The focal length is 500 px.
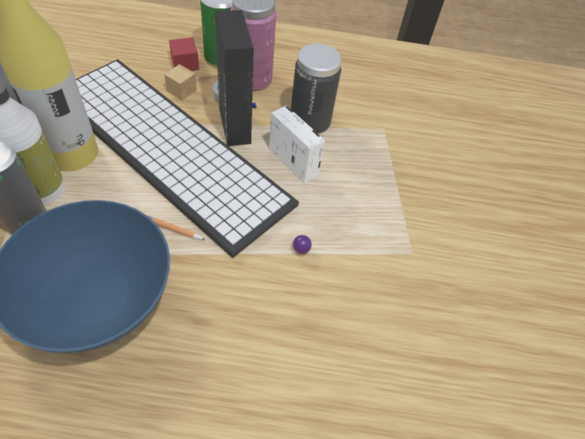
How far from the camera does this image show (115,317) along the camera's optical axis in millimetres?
597

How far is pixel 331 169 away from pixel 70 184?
387 millimetres

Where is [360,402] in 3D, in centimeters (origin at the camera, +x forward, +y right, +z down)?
(56.6, 7.7, 21.0)

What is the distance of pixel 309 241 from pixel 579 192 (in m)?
0.459

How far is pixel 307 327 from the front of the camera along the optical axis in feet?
2.019

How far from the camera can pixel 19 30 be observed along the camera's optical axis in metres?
0.559

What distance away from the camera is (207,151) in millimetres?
755

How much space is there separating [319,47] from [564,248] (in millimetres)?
466

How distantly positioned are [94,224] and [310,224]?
0.288 m

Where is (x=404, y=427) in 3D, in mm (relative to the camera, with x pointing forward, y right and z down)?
(554, 126, 233)

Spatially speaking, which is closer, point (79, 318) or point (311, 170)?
point (79, 318)

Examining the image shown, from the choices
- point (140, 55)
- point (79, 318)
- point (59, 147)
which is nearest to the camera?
point (79, 318)

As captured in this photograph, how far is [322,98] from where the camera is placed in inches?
29.55

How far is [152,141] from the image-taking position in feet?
2.472

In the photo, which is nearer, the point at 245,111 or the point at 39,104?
the point at 39,104

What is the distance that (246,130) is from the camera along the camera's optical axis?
76.4 cm

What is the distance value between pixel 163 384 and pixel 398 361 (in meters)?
0.277

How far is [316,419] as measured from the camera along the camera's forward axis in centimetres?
55.1

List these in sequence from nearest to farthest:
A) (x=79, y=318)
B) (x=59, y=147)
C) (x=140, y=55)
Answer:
(x=79, y=318), (x=59, y=147), (x=140, y=55)

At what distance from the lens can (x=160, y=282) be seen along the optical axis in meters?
0.590

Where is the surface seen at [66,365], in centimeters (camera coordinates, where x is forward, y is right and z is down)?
(56.3, -25.7, 16.6)

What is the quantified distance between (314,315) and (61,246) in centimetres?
33.1

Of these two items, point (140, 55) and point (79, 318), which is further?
point (140, 55)
